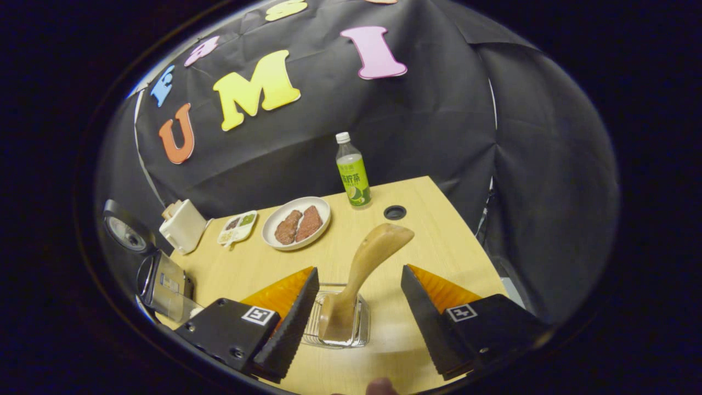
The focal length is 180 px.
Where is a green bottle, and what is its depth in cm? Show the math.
Pixel: (354, 173)
Edges: (339, 173), (364, 165)
Apparent size = √((364 - 339)² + (173 - 165)²) = 26 px
Actual size ≈ 6.1 cm
Distance = focal length · actual size / apparent size = 180 · 6.1 / 26 = 42.2 cm
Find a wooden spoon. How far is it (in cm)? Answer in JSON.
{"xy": [373, 252], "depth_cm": 11.9}
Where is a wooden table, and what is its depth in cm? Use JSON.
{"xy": [439, 241], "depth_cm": 29.5}
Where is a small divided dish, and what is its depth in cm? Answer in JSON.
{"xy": [237, 227], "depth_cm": 50.3}
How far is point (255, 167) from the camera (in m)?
0.61
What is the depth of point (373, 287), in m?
0.25
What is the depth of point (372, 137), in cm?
57.4
